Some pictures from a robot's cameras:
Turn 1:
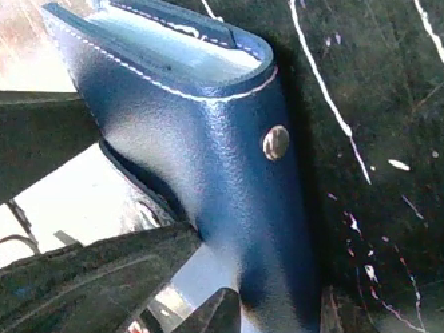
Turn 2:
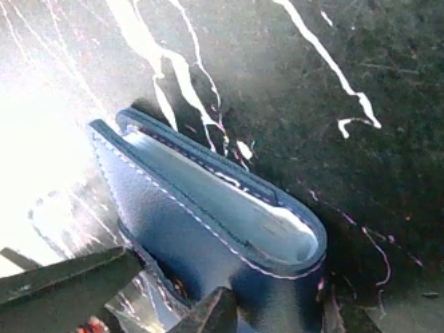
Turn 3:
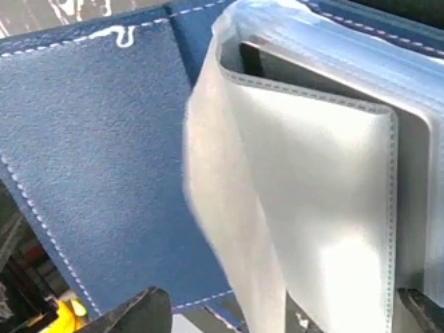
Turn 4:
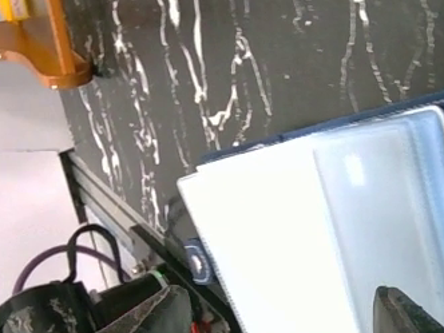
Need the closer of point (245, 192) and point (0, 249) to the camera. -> Point (245, 192)
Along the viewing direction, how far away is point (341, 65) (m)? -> Approx. 0.214 m
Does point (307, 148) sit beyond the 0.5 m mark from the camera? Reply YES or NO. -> NO
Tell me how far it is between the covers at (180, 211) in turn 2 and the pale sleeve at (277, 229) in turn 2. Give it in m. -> Approx. 0.025 m
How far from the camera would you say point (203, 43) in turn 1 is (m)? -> Approx. 0.123 m
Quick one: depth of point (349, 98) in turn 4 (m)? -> Approx. 0.215 m
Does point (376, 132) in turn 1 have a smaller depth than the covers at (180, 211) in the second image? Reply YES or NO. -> YES
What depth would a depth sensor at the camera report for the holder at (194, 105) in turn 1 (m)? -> Approx. 0.108 m
